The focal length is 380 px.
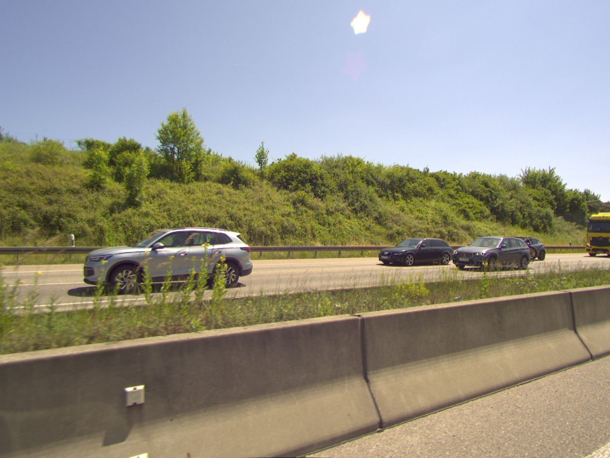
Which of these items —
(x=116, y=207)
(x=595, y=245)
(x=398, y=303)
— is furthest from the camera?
(x=595, y=245)

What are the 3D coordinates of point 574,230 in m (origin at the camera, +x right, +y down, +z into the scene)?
(38.67, 0.18, 55.47)

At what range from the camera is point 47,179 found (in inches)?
888

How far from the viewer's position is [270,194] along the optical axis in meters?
30.9

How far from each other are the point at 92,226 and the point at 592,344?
73.8 ft

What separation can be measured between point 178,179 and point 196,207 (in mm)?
6329

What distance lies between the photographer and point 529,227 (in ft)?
161

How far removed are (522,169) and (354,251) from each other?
4614 cm

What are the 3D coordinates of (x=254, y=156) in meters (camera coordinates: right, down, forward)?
(-4.95, -6.77, 36.33)

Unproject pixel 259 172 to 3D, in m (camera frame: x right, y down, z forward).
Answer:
(-4.53, -5.31, 36.64)

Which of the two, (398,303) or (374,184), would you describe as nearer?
(398,303)

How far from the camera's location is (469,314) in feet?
12.7

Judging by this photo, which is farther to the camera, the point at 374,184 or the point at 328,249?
the point at 374,184

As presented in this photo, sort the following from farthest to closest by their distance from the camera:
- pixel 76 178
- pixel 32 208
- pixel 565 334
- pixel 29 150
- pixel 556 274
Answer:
pixel 29 150
pixel 76 178
pixel 32 208
pixel 556 274
pixel 565 334

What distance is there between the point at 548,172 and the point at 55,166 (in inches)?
2464

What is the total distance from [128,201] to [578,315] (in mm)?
23857

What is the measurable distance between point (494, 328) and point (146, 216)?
22484 mm

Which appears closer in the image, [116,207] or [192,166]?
[116,207]

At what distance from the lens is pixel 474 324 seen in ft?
12.7

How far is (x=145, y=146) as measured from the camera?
109ft

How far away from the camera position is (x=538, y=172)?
58.7 metres

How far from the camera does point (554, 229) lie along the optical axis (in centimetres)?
5085

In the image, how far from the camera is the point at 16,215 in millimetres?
19444
